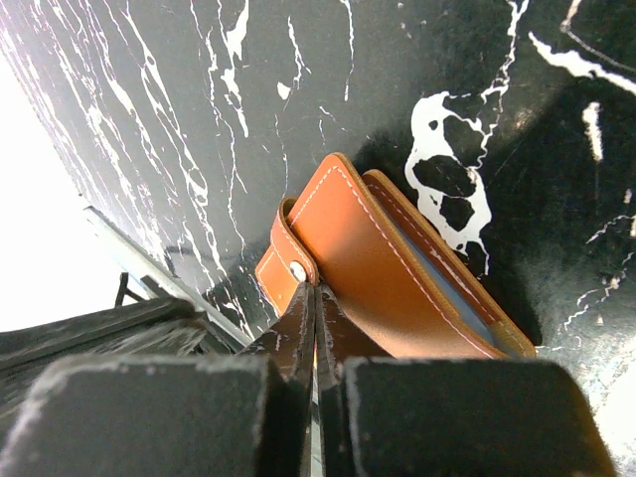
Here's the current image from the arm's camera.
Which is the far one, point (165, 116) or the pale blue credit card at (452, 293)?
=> Point (165, 116).
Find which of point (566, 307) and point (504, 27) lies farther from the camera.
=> Point (566, 307).
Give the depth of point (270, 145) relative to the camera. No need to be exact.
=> About 15 centimeters.
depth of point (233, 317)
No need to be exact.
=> About 30 centimeters.
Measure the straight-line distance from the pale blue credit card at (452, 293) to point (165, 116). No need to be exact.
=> About 18 centimeters.
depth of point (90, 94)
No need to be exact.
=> About 28 centimeters.
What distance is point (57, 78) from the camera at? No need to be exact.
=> About 32 centimeters.
